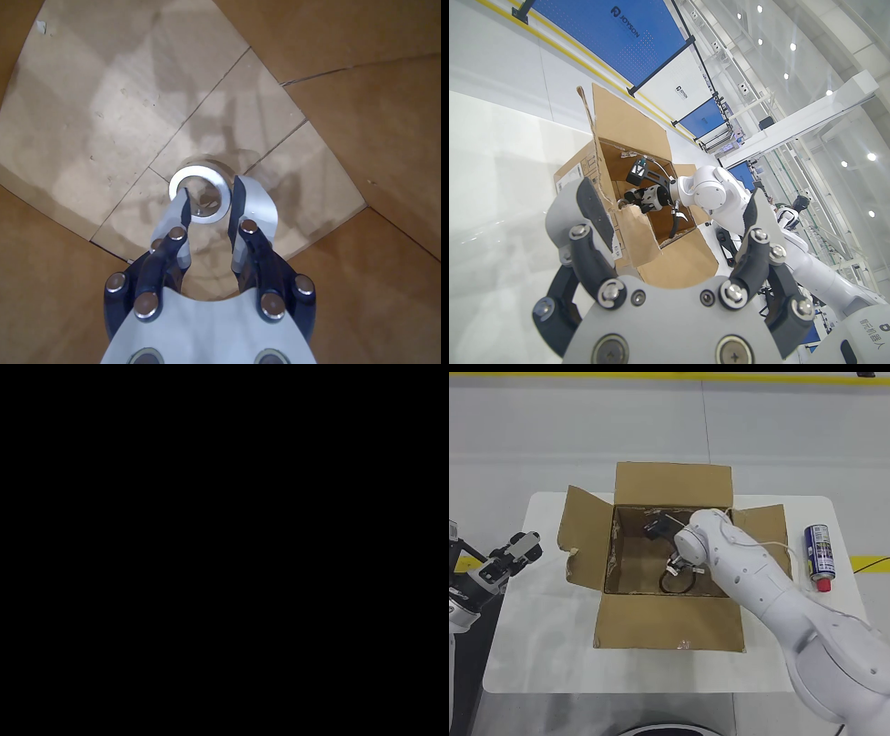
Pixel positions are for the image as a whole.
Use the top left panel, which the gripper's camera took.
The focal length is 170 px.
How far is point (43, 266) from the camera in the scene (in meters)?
0.136

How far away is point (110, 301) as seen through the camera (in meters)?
0.062

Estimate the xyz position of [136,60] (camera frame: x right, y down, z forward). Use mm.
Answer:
(-57, -80, 110)

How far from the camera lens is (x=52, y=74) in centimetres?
10.9

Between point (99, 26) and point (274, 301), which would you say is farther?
point (99, 26)

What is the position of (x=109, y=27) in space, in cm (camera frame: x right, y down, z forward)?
(-7.1, -9.9, 10.0)

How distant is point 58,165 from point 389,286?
0.911ft

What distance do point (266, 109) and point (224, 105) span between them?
0.105 feet

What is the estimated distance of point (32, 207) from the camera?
152mm

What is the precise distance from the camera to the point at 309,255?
7.28 inches

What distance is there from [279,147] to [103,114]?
138mm

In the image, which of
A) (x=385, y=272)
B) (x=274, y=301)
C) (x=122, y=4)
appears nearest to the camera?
(x=274, y=301)

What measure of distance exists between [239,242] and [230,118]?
3.54 inches

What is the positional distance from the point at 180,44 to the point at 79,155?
0.114 meters

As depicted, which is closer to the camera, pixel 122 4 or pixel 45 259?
pixel 122 4

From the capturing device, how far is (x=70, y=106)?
119 millimetres

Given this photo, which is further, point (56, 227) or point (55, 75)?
point (56, 227)

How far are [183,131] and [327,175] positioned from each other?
131mm

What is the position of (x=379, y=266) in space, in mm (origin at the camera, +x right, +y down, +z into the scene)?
(128, 69, 133)

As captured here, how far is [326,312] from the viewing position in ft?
0.464

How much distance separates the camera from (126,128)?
0.420 ft

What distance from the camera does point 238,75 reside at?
117mm

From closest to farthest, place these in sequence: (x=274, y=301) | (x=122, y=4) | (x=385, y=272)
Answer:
(x=274, y=301), (x=122, y=4), (x=385, y=272)
